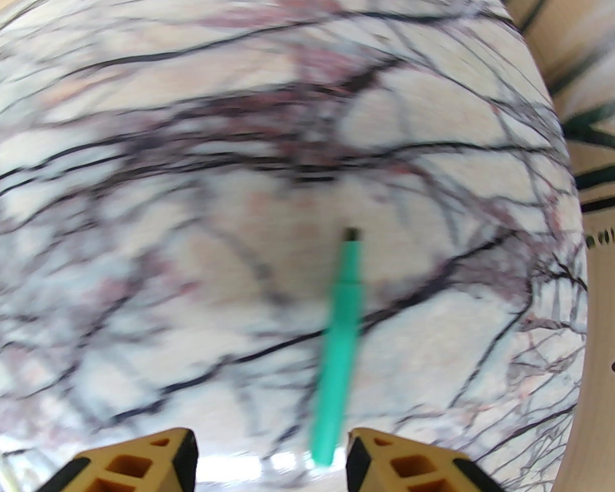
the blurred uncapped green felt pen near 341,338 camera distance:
0.146 metres
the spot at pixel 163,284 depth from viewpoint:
0.150 metres
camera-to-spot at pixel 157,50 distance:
0.158 metres
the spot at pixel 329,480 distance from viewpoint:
0.153 metres
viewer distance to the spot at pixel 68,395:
0.136 metres
